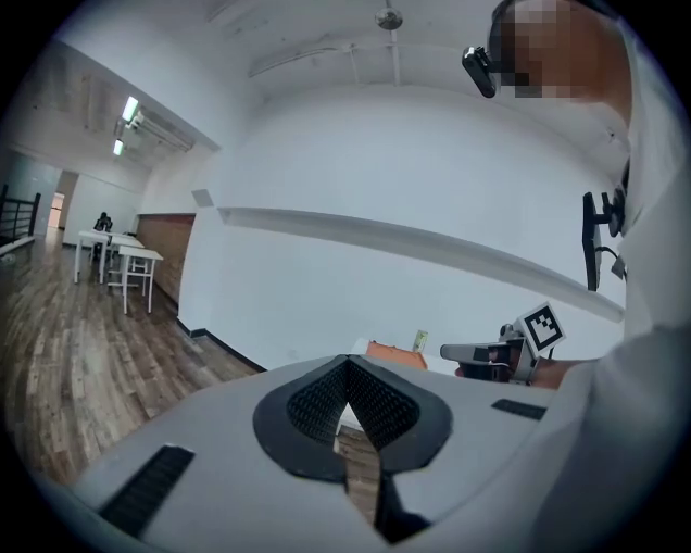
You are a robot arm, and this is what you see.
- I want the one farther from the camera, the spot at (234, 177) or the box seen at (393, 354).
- I think the spot at (234, 177).
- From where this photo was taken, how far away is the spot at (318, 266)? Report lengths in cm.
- About 126.4 cm from the camera.
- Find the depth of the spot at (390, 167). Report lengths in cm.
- It's about 100.2 cm away.
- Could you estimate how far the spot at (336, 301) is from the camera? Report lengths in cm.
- The depth is 120.9 cm.
